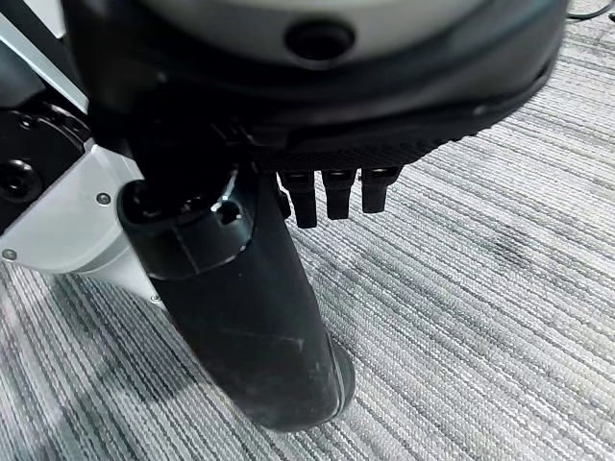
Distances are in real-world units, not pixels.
Prompt: Tell me how far it is between point 190,324 and point 86,311.
Response: about 28.9 cm

Prompt: So how far is point 335,401 from point 521,266?
Response: about 19.6 cm

Prompt: Range to point 111,249?
Response: about 15.6 cm

Prompt: quick check: point 86,311 or point 48,439 closer to cam?
Response: point 48,439

Prompt: Can you tell how far point 521,266 is from the camera?
Response: about 22.2 cm

